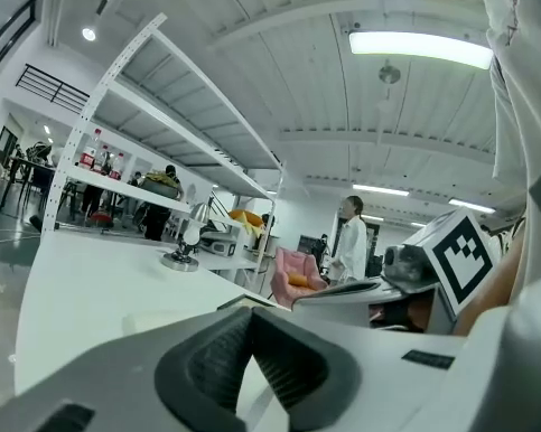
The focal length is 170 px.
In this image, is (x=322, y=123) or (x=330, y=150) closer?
(x=322, y=123)

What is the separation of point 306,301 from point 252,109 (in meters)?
2.697

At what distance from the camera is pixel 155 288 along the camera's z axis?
0.339 m

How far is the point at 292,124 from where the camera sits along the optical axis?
102.31 inches

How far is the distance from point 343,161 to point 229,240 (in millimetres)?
2882

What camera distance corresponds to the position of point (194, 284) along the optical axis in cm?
45.2

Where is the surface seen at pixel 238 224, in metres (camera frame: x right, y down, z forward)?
(-0.277, 0.072, 1.418)

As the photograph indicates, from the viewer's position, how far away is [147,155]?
399.2cm

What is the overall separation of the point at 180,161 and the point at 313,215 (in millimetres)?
3989

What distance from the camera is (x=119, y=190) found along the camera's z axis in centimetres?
55.9

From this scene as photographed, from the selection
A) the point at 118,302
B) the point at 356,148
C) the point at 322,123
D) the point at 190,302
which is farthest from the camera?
the point at 356,148

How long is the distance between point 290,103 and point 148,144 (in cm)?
192.4

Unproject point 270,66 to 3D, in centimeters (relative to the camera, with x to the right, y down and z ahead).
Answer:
(4.7, -170.0, 156.7)

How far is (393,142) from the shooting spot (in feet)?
6.829

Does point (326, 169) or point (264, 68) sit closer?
point (264, 68)

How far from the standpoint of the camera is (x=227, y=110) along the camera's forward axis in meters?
1.116

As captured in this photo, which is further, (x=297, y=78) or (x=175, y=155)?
(x=297, y=78)

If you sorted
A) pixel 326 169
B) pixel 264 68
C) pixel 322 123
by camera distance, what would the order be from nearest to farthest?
1. pixel 264 68
2. pixel 322 123
3. pixel 326 169

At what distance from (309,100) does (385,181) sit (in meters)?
2.734

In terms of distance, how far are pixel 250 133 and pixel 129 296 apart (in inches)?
56.92

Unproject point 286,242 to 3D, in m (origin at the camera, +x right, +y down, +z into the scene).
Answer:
(0.453, 0.751, 4.793)

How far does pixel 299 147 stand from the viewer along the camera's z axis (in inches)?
126.94

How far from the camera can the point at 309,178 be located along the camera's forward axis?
14.671 feet
